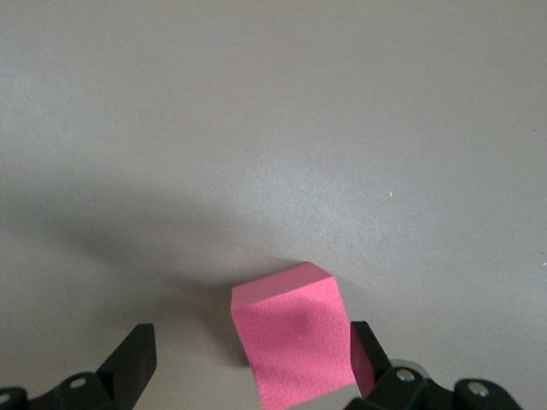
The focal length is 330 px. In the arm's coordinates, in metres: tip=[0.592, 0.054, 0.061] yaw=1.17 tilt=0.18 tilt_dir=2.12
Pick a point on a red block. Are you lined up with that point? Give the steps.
Red block: at (295, 333)
Where the gripper would land: (252, 315)
Offset right in the image ≈ 0.024 m
Offset up in the image ≈ -0.011 m
Image right, in the arm's axes = (cos(yaw), sin(yaw)) = (cos(1.17), sin(1.17)) = (0.390, 0.921)
Image up, in the arm's axes = (-sin(yaw), cos(yaw)) = (-0.921, 0.390)
Move = offset right × image right + offset up × image up = 0.024 × (0.390, 0.921) + (-0.011) × (-0.921, 0.390) = (0.019, 0.018) m
Goal = tip + move = (0.592, 0.054) + (0.019, 0.018) = (0.611, 0.072) m
Distance to move = √(0.019² + 0.018²) = 0.026 m
Lined up (within 0.02 m)? 0.026 ≥ 0.02, so no
